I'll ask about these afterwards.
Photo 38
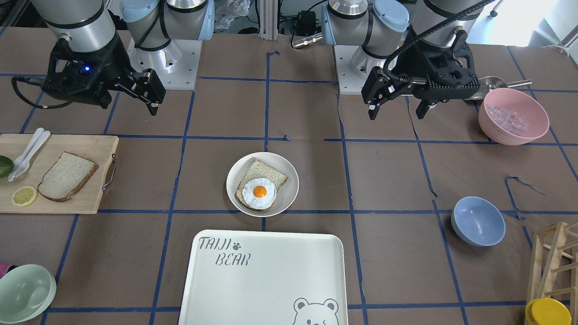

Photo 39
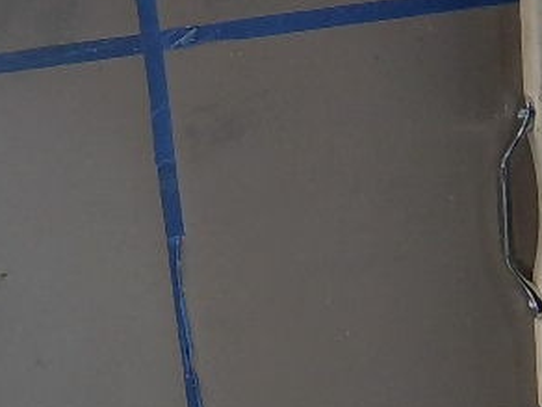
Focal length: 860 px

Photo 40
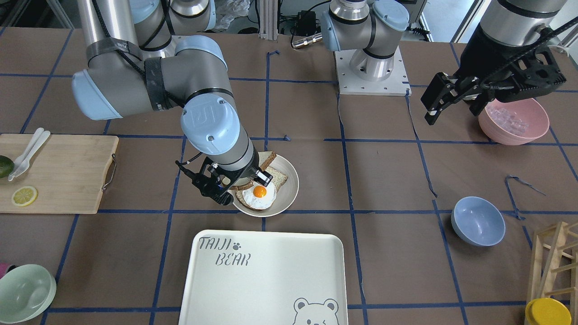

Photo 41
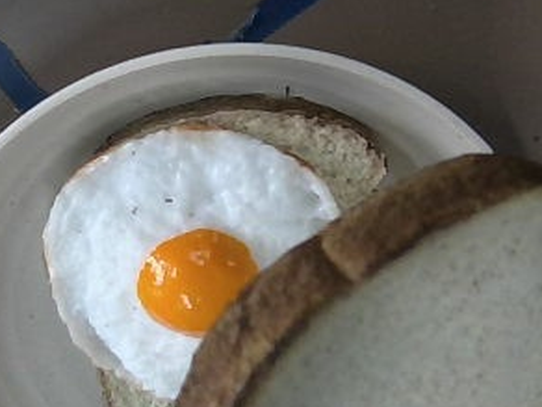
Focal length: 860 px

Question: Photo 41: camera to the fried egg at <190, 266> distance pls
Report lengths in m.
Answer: Somewhere near 0.25 m.

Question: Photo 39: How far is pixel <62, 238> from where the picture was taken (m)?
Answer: It's roughly 0.44 m from the lens.

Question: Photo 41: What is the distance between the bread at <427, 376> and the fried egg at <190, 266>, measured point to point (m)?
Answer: I get 0.09 m.

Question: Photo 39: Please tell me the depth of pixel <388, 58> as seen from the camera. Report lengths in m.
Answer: The camera is 0.45 m from pixel <388, 58>.

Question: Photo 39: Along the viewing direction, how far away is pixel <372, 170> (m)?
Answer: Depth: 0.46 m.

